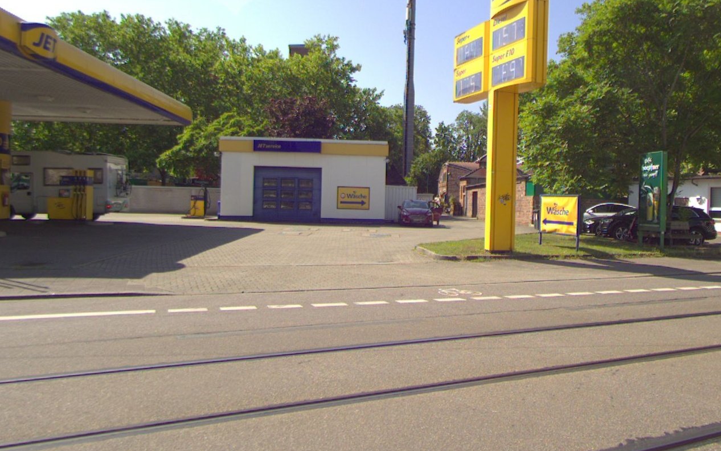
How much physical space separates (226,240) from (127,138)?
39.7m

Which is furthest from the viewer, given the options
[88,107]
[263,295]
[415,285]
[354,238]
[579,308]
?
[88,107]

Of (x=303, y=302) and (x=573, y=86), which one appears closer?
(x=303, y=302)

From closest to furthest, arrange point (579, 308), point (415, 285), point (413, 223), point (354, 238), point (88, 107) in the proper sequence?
point (579, 308), point (415, 285), point (354, 238), point (88, 107), point (413, 223)

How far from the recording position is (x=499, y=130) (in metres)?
16.0

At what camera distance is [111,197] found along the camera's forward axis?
84.1 ft

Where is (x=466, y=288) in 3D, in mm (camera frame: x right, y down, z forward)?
(1943, 1114, 10215)

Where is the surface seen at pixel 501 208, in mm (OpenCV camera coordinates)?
(4106, -478, 16101)

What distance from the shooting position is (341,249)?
54.5 feet

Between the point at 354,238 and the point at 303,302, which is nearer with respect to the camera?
the point at 303,302

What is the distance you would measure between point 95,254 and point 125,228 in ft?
24.0

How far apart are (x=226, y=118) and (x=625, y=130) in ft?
105

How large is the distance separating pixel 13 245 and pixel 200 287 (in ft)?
23.4

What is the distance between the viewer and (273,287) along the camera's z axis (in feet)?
33.3

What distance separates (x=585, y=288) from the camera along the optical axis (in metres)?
10.4

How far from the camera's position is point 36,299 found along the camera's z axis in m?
8.32

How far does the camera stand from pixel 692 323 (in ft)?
24.0

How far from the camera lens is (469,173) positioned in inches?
2229

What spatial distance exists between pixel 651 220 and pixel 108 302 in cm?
1706

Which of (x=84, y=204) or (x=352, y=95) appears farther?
(x=352, y=95)

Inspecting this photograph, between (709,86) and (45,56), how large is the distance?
22.3 m

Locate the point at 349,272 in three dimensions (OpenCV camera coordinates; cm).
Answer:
(-22, 96, 1200)

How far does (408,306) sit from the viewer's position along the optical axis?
807 cm
